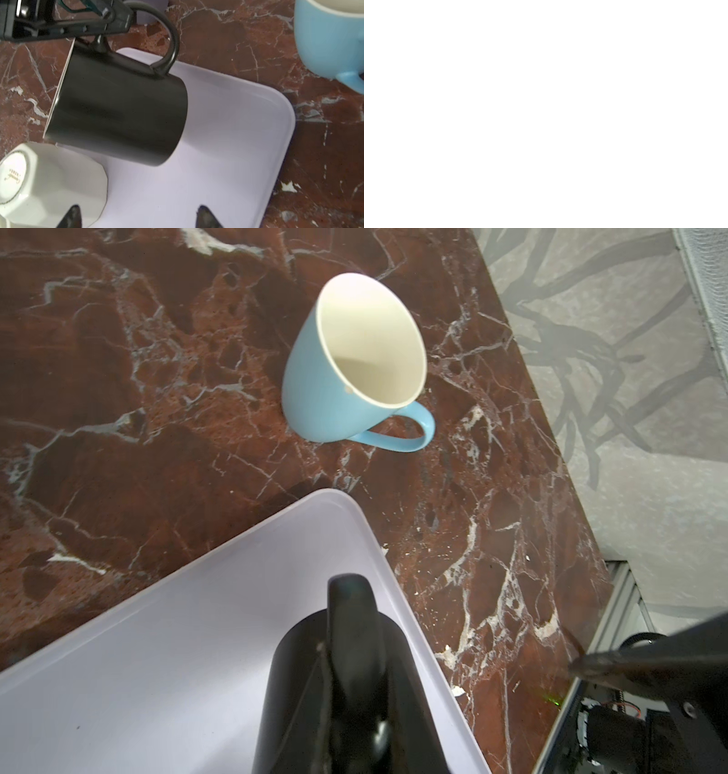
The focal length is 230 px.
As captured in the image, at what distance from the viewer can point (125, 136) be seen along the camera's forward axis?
166 millimetres

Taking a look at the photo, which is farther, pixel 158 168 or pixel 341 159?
pixel 158 168

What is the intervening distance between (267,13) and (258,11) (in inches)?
0.46

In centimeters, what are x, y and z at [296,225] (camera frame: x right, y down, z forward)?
(9.6, 8.8, 23.3)

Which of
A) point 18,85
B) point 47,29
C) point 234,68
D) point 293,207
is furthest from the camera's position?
point 18,85

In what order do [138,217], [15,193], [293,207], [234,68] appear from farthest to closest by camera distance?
[234,68]
[138,217]
[293,207]
[15,193]

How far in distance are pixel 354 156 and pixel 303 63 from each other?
9.4 cm

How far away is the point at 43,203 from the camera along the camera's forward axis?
7.89 inches

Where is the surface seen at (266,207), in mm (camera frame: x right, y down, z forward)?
(75, 79, 243)

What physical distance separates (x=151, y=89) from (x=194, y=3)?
24.4cm

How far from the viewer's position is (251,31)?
31.4cm

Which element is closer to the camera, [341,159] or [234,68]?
[341,159]

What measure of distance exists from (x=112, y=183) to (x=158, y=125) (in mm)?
155

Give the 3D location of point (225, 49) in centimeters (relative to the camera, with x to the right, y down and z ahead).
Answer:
(5.6, -8.1, 31.5)

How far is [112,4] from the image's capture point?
139 mm

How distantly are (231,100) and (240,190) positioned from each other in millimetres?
91

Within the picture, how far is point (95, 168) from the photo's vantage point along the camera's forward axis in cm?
27.7

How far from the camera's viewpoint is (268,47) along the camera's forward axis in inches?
11.75

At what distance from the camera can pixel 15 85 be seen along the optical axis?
42.9 cm

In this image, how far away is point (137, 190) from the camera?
27.7cm

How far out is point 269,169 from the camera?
0.817 feet

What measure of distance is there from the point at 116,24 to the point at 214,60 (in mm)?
188

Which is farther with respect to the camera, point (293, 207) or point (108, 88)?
point (293, 207)
